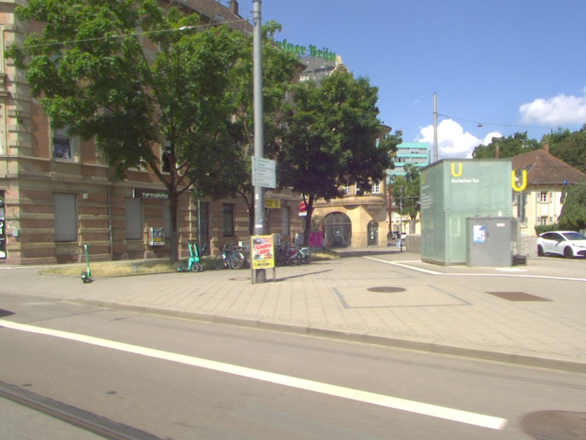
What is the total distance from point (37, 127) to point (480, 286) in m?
21.4

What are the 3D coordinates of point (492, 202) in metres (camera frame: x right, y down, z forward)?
(8.00, -0.67, 17.97)

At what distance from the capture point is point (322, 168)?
2689 cm

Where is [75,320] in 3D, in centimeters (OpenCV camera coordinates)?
(-395, 177, 852)

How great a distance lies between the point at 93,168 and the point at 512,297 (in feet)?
73.0

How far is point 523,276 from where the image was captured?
41.8 ft

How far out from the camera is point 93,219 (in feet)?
81.9

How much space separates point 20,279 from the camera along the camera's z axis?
15596 millimetres

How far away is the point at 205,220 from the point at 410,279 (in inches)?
837

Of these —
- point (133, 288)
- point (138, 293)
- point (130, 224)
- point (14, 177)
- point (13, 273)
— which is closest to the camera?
point (138, 293)

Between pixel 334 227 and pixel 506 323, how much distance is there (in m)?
49.3

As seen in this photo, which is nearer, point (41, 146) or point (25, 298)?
point (25, 298)

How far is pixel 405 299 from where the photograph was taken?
9206 mm

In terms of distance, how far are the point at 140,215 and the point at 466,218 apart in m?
18.9

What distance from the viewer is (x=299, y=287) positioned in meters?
11.4

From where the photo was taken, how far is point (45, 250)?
23.0 m

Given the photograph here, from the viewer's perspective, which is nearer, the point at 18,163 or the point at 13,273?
the point at 13,273

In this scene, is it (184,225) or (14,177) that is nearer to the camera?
(14,177)

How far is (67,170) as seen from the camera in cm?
2395

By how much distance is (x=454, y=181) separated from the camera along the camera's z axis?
18.0m

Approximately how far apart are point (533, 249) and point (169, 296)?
1957cm

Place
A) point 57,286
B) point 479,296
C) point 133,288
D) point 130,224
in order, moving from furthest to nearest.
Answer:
1. point 130,224
2. point 57,286
3. point 133,288
4. point 479,296

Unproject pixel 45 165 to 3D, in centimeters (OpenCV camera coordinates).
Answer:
(-1200, -252, 2309)
